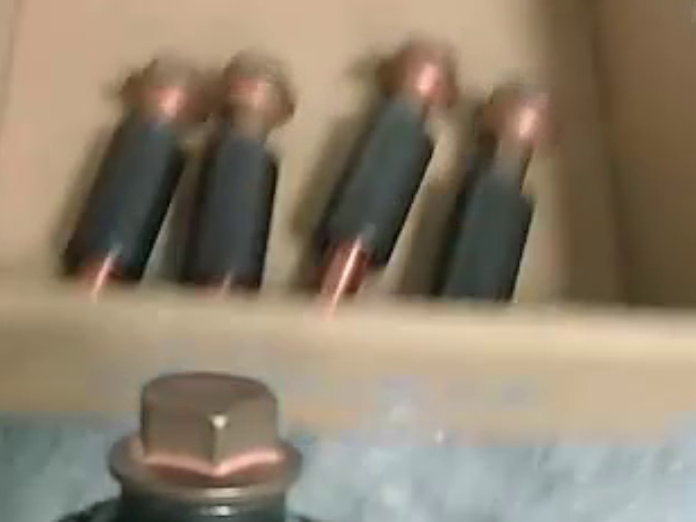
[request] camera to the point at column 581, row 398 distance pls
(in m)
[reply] 0.197 metres
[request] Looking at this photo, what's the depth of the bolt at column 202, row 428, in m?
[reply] 0.100 metres
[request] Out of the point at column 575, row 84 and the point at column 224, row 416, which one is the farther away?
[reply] the point at column 575, row 84
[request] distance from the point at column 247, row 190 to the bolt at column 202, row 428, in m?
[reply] 0.128 metres
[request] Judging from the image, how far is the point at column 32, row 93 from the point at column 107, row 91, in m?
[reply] 0.018 metres
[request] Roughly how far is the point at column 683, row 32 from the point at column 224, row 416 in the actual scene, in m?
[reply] 0.173 metres
